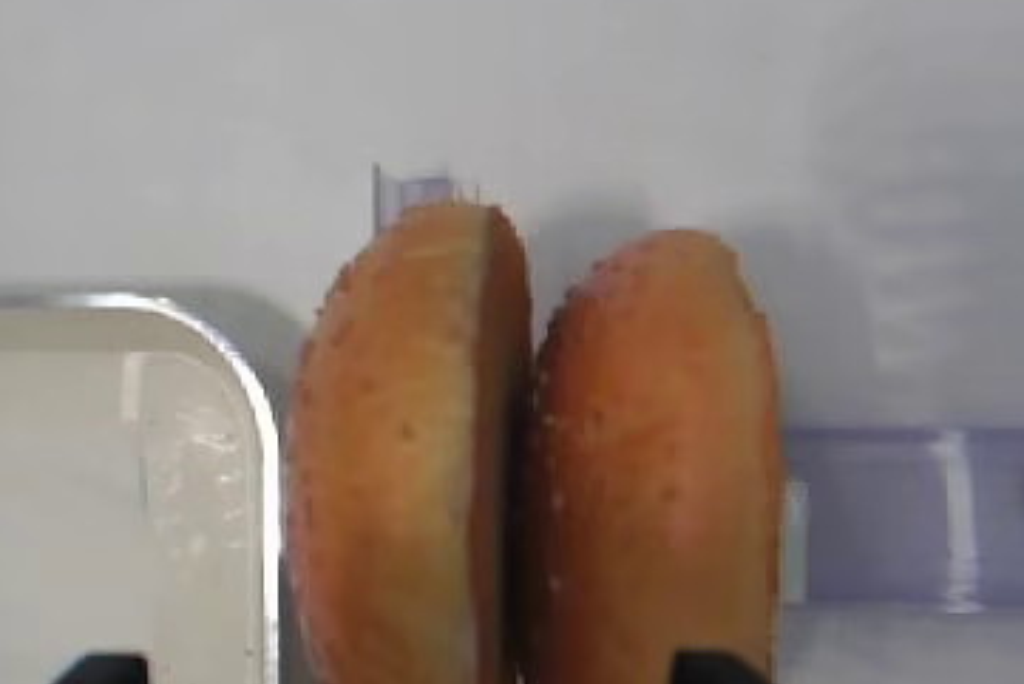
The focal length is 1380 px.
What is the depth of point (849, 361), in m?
0.257
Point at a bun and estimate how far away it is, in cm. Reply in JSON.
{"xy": [407, 410], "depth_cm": 16.7}
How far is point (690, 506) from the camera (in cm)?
17.3
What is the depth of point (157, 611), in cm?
28.5
